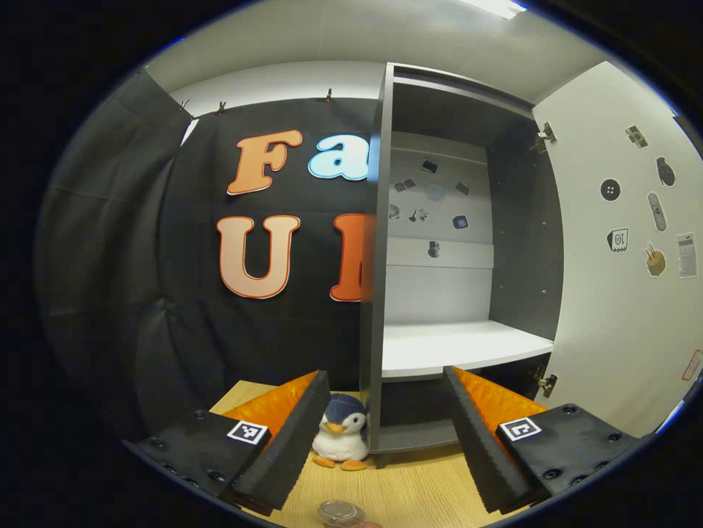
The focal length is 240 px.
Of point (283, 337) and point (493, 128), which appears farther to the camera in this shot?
point (283, 337)

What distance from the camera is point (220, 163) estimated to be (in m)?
0.73

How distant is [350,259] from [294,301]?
0.23 m

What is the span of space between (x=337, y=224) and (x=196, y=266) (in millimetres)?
557

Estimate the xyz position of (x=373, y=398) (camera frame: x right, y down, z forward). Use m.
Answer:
(0.024, 0.212, 0.275)

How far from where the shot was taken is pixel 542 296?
0.38 meters

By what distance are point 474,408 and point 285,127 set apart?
100.7cm

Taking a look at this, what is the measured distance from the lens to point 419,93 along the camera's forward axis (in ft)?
1.19

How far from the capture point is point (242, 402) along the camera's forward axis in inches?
21.50

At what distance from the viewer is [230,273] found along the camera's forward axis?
0.72 meters

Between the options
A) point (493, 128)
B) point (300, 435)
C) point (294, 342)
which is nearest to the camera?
point (300, 435)

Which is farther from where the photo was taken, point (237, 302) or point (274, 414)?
point (237, 302)

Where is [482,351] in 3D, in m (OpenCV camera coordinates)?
(0.214, 0.166, 0.318)

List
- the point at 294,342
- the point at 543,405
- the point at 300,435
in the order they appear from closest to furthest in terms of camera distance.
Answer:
the point at 300,435, the point at 543,405, the point at 294,342

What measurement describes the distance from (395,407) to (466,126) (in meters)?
0.83

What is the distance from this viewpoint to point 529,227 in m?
0.43

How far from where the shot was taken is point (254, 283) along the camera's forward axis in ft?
2.37

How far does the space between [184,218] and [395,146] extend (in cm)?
80.6

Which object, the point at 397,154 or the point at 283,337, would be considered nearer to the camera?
the point at 397,154

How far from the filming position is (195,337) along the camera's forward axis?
710 mm

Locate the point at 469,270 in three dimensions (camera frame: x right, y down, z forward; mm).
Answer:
(331, 19, 602)

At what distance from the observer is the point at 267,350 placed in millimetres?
721

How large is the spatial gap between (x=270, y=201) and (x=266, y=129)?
0.37m
